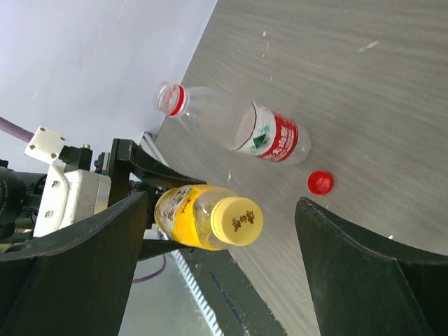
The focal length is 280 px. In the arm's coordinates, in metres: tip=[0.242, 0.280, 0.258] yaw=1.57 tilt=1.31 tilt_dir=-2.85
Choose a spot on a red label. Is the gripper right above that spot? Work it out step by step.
Red label: at (266, 133)
Where the gripper would land: (381, 228)
Error right in the image ≈ -0.070 m
Error up in the image ≈ 0.105 m
Image right, in the arm's axes = (cos(yaw), sin(yaw)) = (cos(1.57), sin(1.57)) = (0.001, 1.000)
Image up, in the arm's axes = (-sin(yaw), cos(yaw)) = (-1.000, 0.001)
Move = error right × image right + error up × image up = -0.070 × (0.001, 1.000) + 0.105 × (-1.000, 0.001) = (-0.105, -0.070) m
Goal = tip + move = (0.242, 0.280) + (-0.105, -0.070) = (0.137, 0.210) m
Length of the move = √((-0.105)² + (-0.070)²) = 0.126 m
Lined up (within 0.02 m)? 0.126 ≥ 0.02, so no
